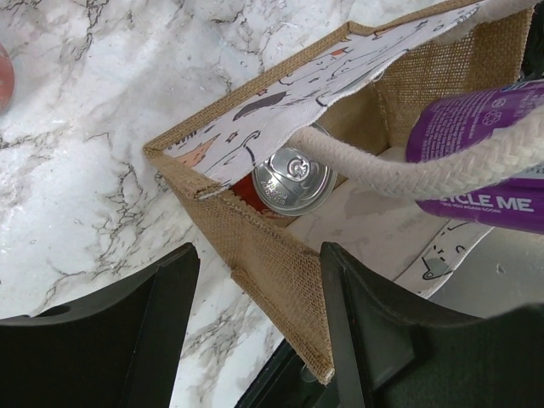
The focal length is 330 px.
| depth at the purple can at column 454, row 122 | 141 mm |
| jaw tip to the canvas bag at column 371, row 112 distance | 237 mm |
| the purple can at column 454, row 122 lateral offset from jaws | 84 mm right |
